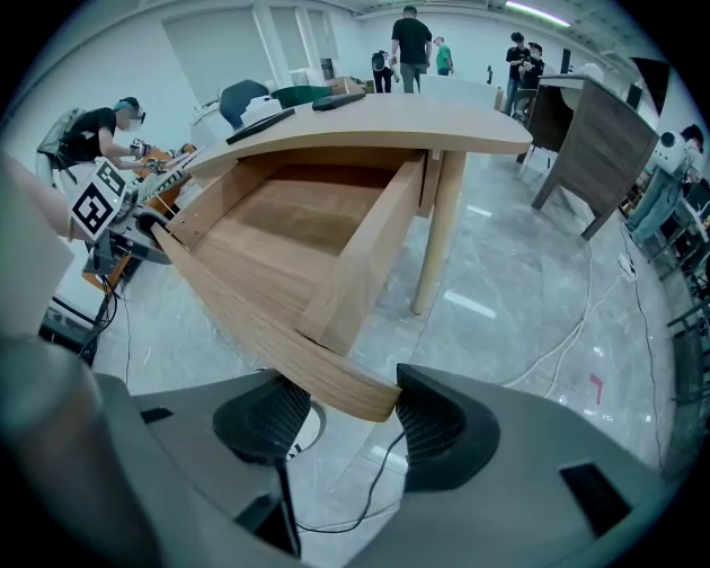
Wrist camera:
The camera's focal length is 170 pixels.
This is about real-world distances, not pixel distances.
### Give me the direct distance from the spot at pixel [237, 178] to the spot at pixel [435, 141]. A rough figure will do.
I'd say 31 centimetres.

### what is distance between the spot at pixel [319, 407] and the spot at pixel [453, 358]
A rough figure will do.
39 centimetres or so.

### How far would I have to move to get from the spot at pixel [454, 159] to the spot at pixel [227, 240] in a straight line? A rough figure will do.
Around 30 centimetres, point to point.

